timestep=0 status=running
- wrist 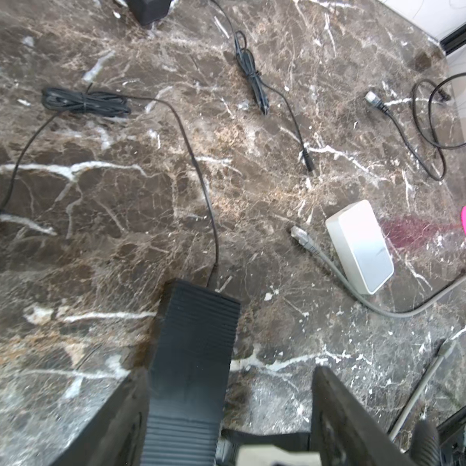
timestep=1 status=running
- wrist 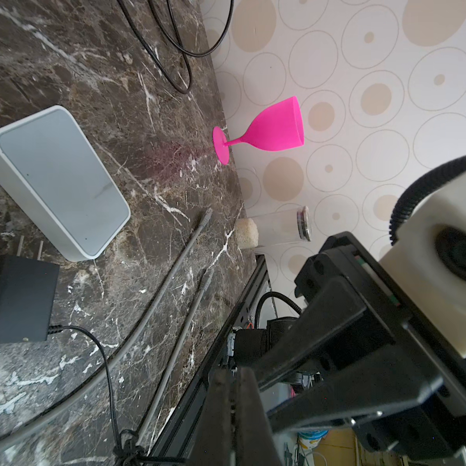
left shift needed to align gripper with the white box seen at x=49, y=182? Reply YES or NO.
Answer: YES
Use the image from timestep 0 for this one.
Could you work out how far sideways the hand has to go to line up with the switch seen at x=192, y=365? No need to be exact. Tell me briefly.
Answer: Around 1 inch left.
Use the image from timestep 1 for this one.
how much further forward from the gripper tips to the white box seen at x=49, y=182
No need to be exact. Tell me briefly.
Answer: About 5 inches along the axis.
